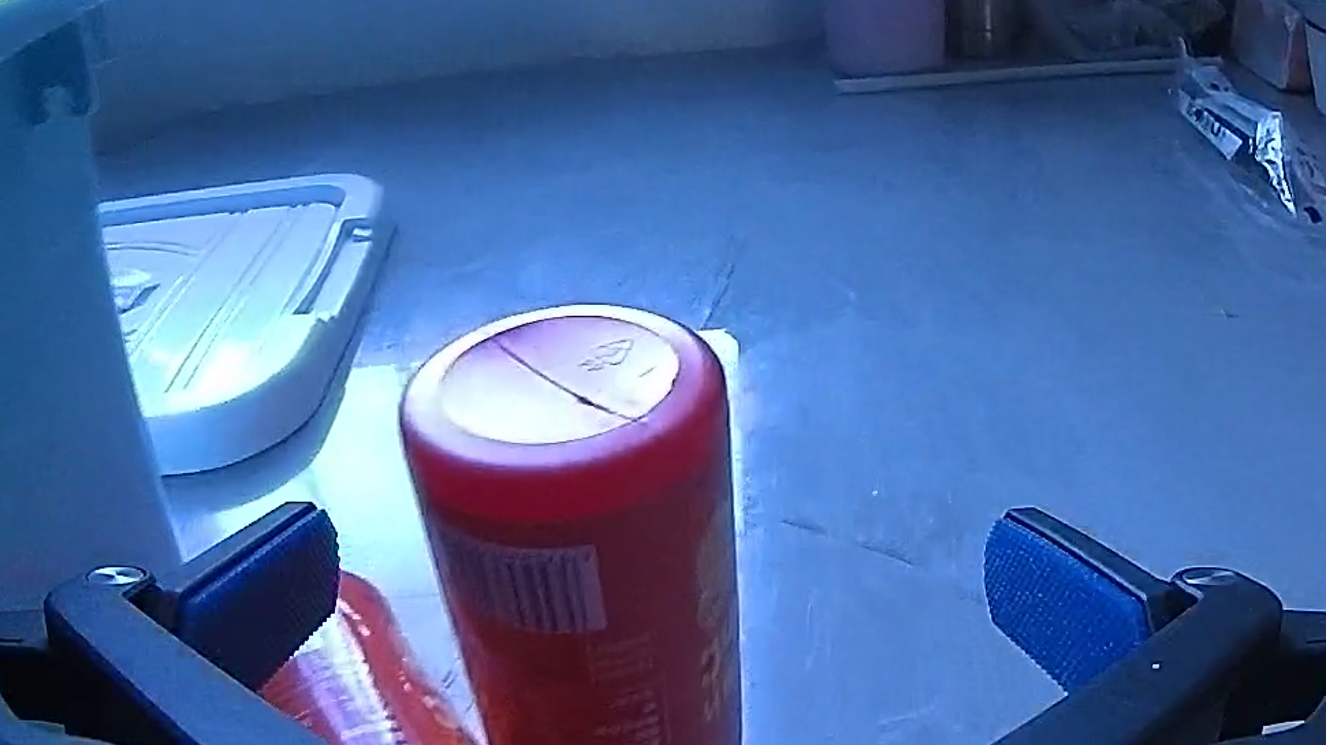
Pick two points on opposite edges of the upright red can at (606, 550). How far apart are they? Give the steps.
Actual span: about 4.8 cm
Edge pixels: (435, 560), (736, 543)
Span in pixels = sqrt((736 - 435)^2 + (560 - 543)^2) = 301 px
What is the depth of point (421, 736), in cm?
16.4
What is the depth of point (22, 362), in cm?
14.7
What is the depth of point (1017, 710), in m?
0.21
